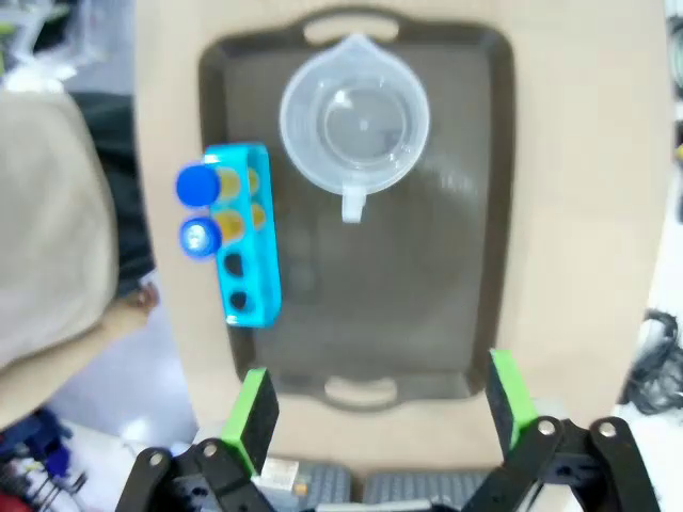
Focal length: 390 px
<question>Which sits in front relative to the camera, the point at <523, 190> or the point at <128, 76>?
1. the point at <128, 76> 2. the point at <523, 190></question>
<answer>2</answer>
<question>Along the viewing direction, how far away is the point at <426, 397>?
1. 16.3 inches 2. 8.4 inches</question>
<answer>1</answer>
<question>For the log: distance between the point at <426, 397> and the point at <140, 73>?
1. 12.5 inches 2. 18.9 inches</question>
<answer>2</answer>
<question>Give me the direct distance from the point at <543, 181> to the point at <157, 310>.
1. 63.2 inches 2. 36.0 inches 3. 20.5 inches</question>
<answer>1</answer>
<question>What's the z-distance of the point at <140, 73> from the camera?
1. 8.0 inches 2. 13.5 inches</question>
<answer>2</answer>
